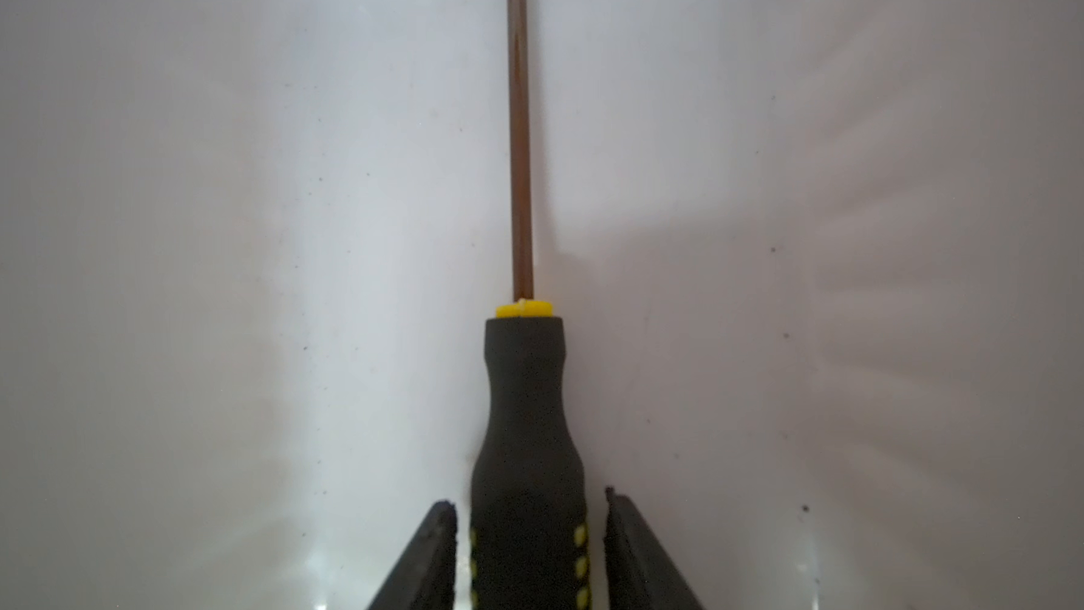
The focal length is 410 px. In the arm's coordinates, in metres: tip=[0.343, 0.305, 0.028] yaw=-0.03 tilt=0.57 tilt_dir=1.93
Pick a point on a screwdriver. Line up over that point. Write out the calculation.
Screwdriver: at (527, 411)
Where the gripper would land: (524, 532)
Gap right in the picture ≈ 0.003 m
Gap up in the picture ≈ 0.027 m
Picture right, in the arm's axes = (cos(yaw), sin(yaw)) = (cos(-0.03), sin(-0.03)) = (1.000, -0.030)
Picture up, in the arm's axes = (-sin(yaw), cos(yaw)) = (0.030, 1.000)
Move = gap right · picture right + gap up · picture up = 0.003 · (1.000, -0.030) + 0.027 · (0.030, 1.000) = (0.004, 0.027) m
Goal = tip + move = (0.343, 0.305) + (0.004, 0.027) = (0.347, 0.332) m
Distance to move = √(0.004² + 0.027²) = 0.027 m
Already lined up (within 0.02 m)? 0.027 ≥ 0.02, so no
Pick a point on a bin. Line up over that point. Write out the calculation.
Bin: at (193, 260)
Where the gripper would land: (524, 532)
Gap right in the picture ≈ -0.073 m
Gap up in the picture ≈ 0.059 m
Picture right, in the arm's axes = (cos(yaw), sin(yaw)) = (cos(-0.03), sin(-0.03)) = (1.000, -0.030)
Picture up, in the arm's axes = (-sin(yaw), cos(yaw)) = (0.030, 1.000)
Move = gap right · picture right + gap up · picture up = -0.073 · (1.000, -0.030) + 0.059 · (0.030, 1.000) = (-0.071, 0.061) m
Goal = tip + move = (0.343, 0.305) + (-0.071, 0.061) = (0.272, 0.366) m
Distance to move = √((-0.071)² + 0.061²) = 0.094 m
Already lined up (within 0.02 m)? 0.094 ≥ 0.02, so no
